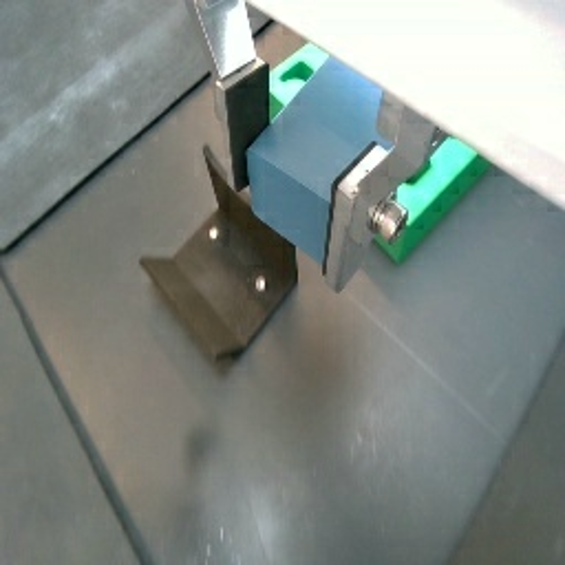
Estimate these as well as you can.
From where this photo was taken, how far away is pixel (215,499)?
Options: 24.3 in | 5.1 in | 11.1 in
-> 11.1 in
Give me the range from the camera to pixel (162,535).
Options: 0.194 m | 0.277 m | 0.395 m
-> 0.277 m
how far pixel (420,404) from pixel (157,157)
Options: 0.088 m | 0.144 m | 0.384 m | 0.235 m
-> 0.384 m
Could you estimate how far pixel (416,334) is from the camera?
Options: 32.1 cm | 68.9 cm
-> 32.1 cm
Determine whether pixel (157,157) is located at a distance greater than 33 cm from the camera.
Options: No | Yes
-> Yes
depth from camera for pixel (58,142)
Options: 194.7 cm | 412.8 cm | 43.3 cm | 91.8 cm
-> 43.3 cm
